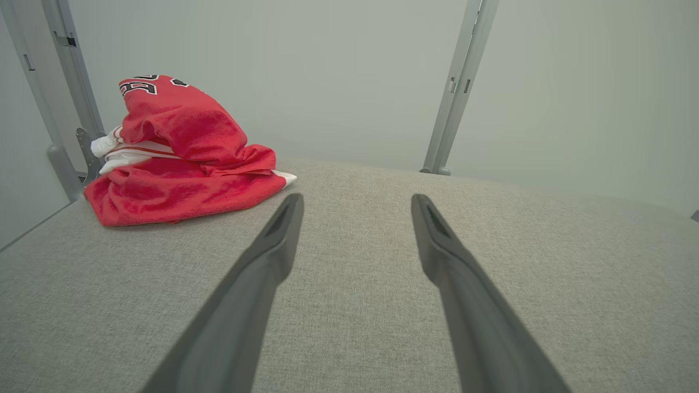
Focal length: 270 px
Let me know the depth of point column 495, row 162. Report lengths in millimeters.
Close to 675 millimeters.
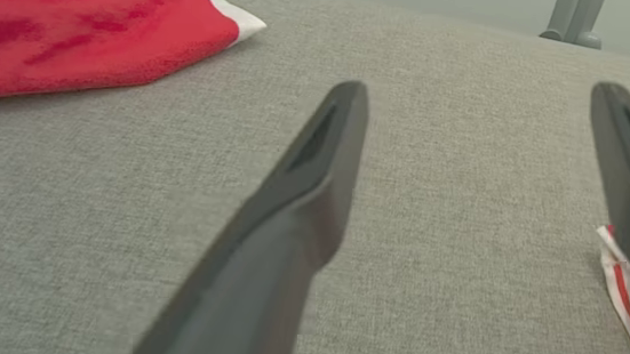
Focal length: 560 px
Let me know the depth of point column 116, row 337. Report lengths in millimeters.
Close to 217 millimeters.
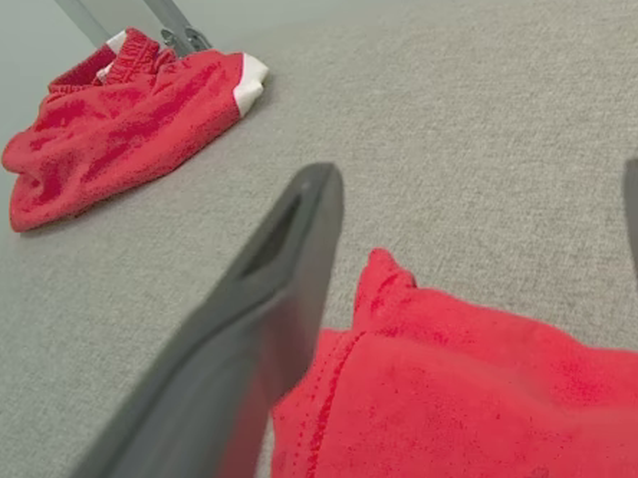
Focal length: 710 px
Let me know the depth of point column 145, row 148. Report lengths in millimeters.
Close to 462 millimeters.
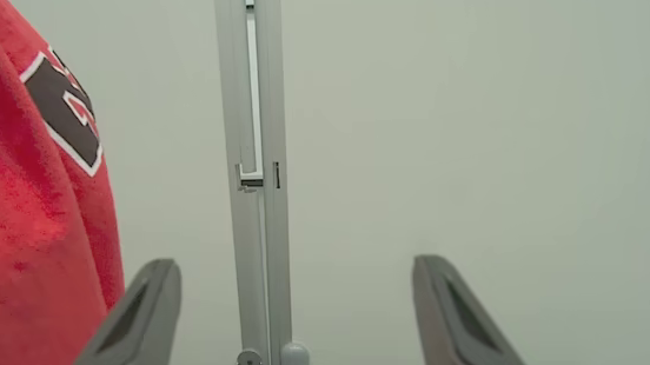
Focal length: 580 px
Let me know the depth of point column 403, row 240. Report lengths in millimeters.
Close to 616 millimeters.
